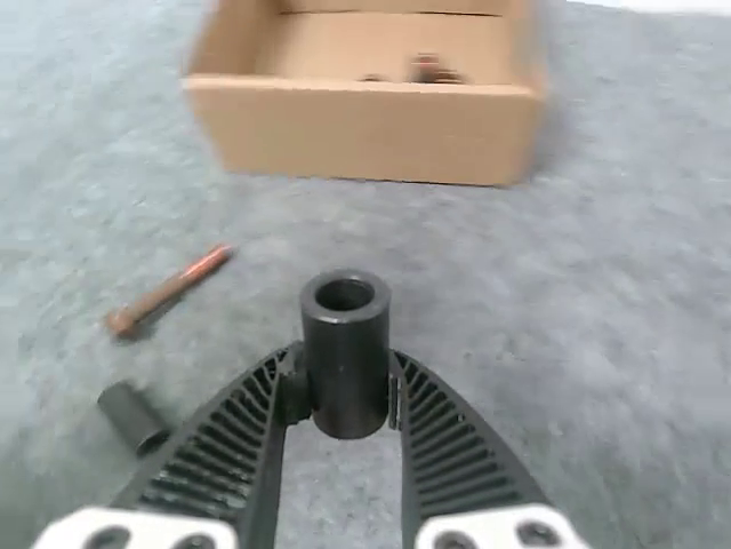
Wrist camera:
Depth reading at the spare black sleeve at (131, 418)? Answer: ~22.7 cm
Given point (353, 383) and the box at (366, 132), return the one closer to the camera. Answer: point (353, 383)
Find the distance between the box at (366, 132) and the spare black sleeve at (131, 418). Answer: ~18.6 cm
How far is point (24, 316) from me, looking through this camera? Answer: ~27.5 cm
closest to cam between point (1, 101) and point (595, 468)? Answer: point (595, 468)
In three-dimensional space, how far apart are point (465, 407) and point (24, 316)? Answer: ~26.8 cm
